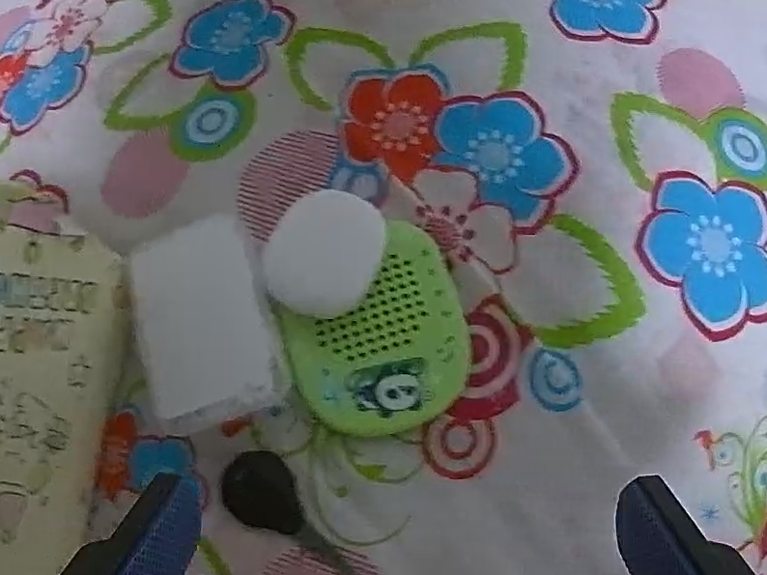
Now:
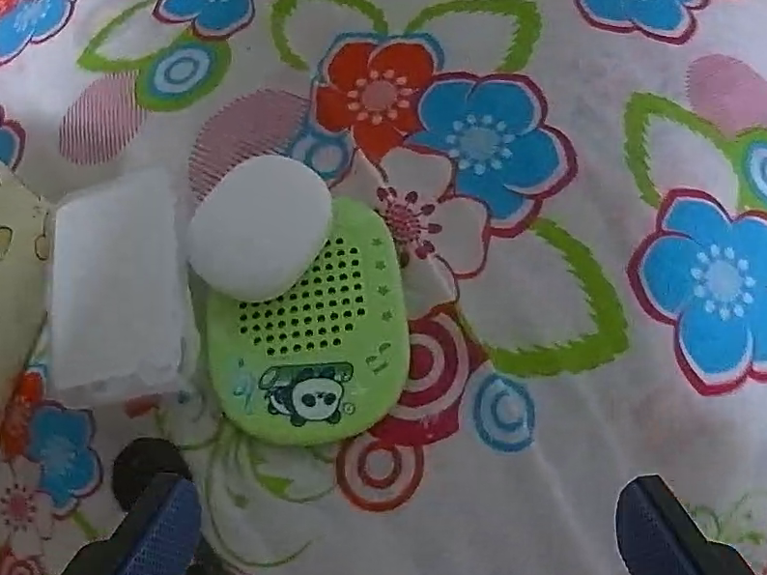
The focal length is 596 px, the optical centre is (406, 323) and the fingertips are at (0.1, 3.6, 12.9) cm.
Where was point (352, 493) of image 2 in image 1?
[439, 467]
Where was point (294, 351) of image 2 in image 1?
[371, 355]
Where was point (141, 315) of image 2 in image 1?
[234, 344]
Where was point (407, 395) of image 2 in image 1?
[472, 378]
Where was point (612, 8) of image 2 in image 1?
[584, 19]
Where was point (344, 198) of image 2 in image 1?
[391, 219]
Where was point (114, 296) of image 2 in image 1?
[205, 331]
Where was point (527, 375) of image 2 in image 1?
[568, 346]
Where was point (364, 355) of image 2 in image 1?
[433, 349]
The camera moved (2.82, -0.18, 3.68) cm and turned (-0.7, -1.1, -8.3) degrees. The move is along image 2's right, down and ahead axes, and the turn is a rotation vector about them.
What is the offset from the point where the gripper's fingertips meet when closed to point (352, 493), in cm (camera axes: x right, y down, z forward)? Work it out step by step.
In image 1: (439, 467)
Lens distortion: small
Without the rotation = (439, 467) rotated by (0.7, 1.1, 8.3) degrees = (430, 464)
Disparity in x = 430 − 352 = 78 px
Pixels from centre = 430 − 406 = 24 px
Depth = (focal length × move right − pixels from centre × move ahead) ÷ disparity = (596 × 2.82 − 24 × 3.68) ÷ 78 = (1680.72 − 88.32) ÷ 78 = 1592.4 ÷ 78 = 20.4 cm
Right of the camera ≈ -1.9 cm
Down from the camera ≈ 6.0 cm
Offset = (right, down, depth) − fingertips = (-1.9, 6.0, 20.4) − (0.1, 3.6, 12.9) = (-2.0, 2.4, 7.5) cm
Would closing now pinch that exact spot? no
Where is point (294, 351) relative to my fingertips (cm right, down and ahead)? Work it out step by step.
In image 1: (371, 355)
Lens distortion: small
Without the rotation = (371, 355) rotated by (0.7, 1.1, 8.3) degrees = (379, 343)
Disparity in x = 379 − 294 = 85 px
Pixels from centre = 379 − 406 = -27 px
Depth = (focal length × move right − pixels from centre × move ahead) ÷ disparity = (596 × 2.82 − (-27) × 3.68) ÷ 85 = (1680.72 − (-99.36)) ÷ 85 = 1780.08 ÷ 85 = 20.9 cm
Right of the camera = (x − centre x) × depth ÷ focal length = (294 − 406) × 20.9 ÷ 596 = -3.9 cm
Down from the camera = (y − centre y) × depth ÷ focal length = (351 − 323) × 20.9 ÷ 596 = 1.0 cm
Offset = (right, down, depth) − fingertips = (-3.9, 1.0, 20.9) − (0.1, 3.6, 12.9) = (-4.0, -2.6, 8.0) cm
Would closing now pinch that exact spot? no
